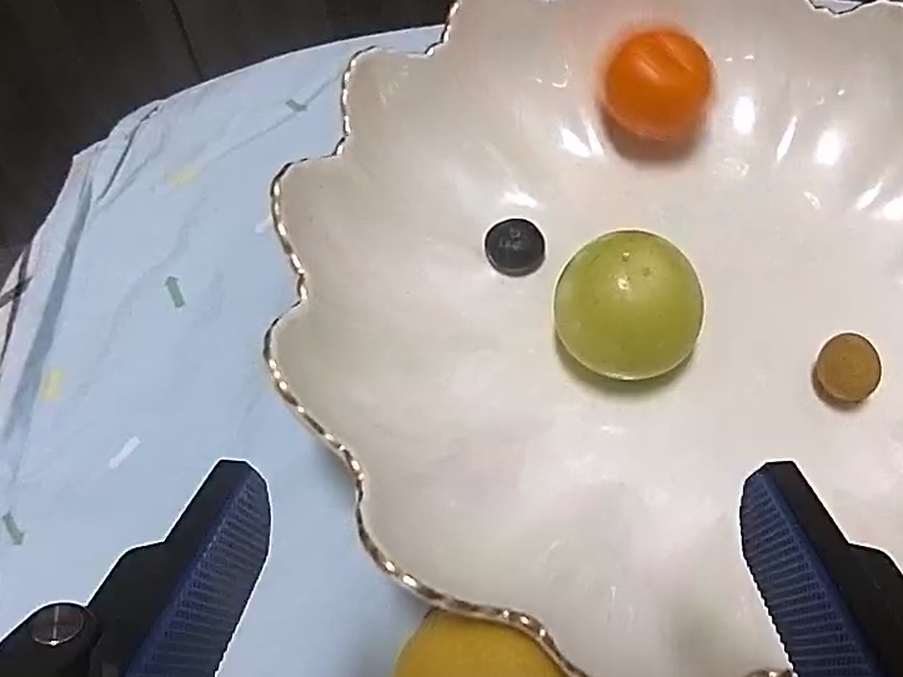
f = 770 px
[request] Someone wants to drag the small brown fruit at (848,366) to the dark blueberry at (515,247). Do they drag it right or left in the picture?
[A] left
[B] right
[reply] A
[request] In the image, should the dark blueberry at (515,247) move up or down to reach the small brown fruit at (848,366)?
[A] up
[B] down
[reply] B
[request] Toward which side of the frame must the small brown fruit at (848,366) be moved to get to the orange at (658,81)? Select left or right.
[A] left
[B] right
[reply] A
